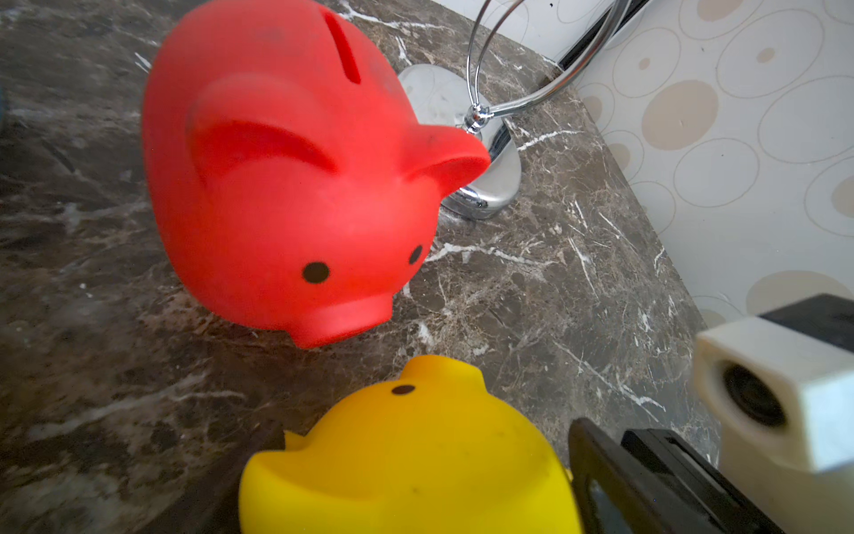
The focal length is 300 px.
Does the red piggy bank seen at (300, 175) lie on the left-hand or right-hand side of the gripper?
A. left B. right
A.
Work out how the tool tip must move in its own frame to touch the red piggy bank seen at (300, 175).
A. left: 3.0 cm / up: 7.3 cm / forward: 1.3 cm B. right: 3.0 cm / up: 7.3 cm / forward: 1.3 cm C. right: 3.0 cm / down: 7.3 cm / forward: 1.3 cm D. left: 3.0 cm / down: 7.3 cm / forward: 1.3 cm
A.
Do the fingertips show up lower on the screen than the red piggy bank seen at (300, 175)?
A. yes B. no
A.
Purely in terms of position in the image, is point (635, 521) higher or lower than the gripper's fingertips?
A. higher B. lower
B.
